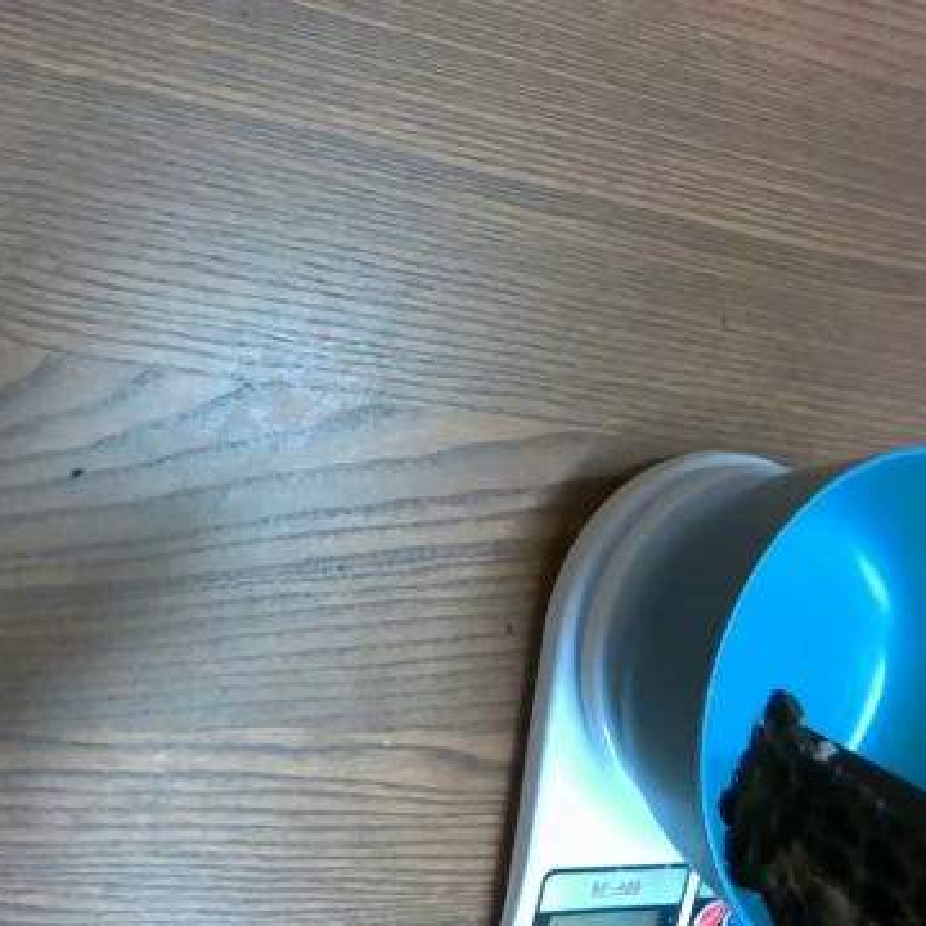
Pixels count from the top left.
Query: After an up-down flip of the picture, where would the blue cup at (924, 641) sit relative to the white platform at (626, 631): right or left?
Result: Right.
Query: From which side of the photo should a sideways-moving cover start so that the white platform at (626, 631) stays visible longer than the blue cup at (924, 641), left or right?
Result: Right.
